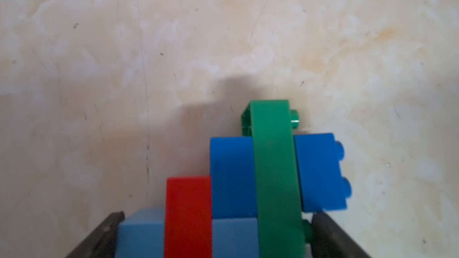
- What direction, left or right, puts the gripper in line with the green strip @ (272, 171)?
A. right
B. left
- A
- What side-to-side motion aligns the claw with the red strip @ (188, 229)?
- 1.0 centimeters to the left
